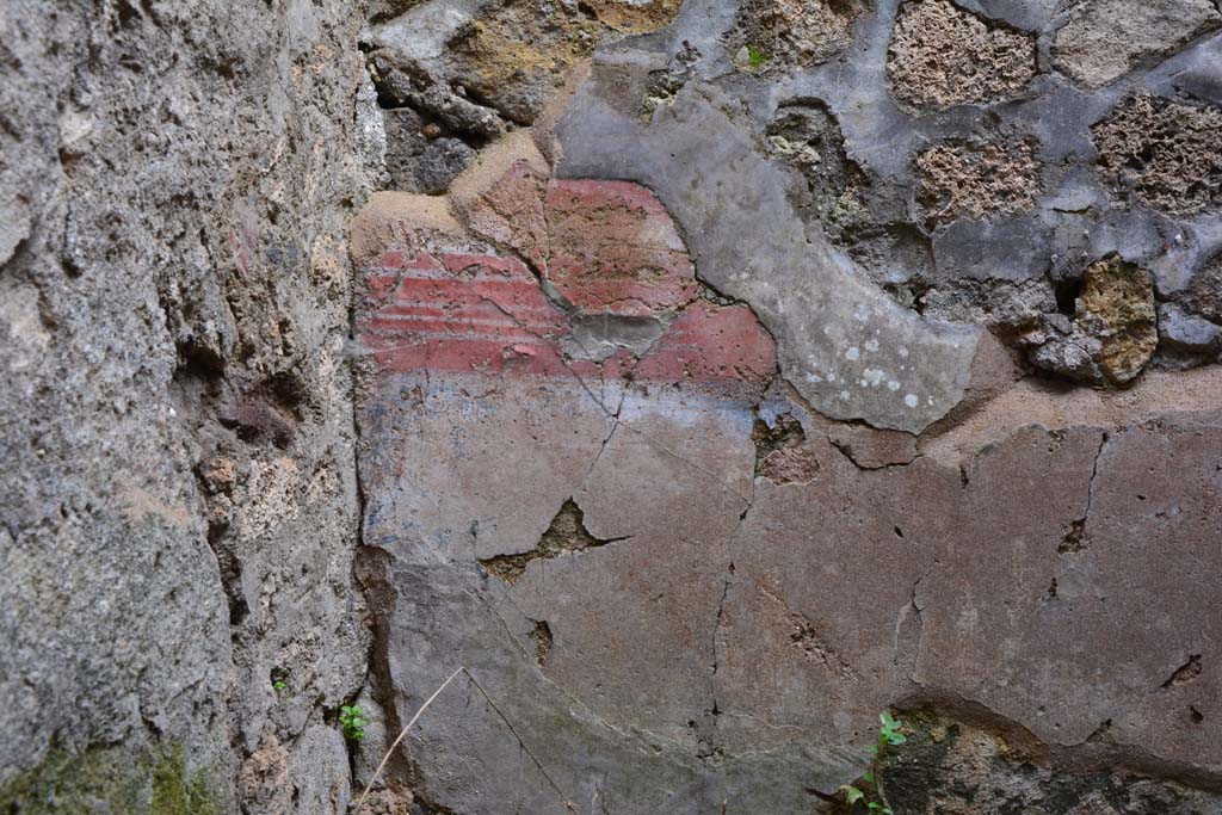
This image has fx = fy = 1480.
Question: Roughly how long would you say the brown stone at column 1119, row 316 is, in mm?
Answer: 95 millimetres

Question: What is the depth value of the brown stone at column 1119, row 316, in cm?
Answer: 115 centimetres

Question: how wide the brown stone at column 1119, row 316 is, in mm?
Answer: 58 millimetres

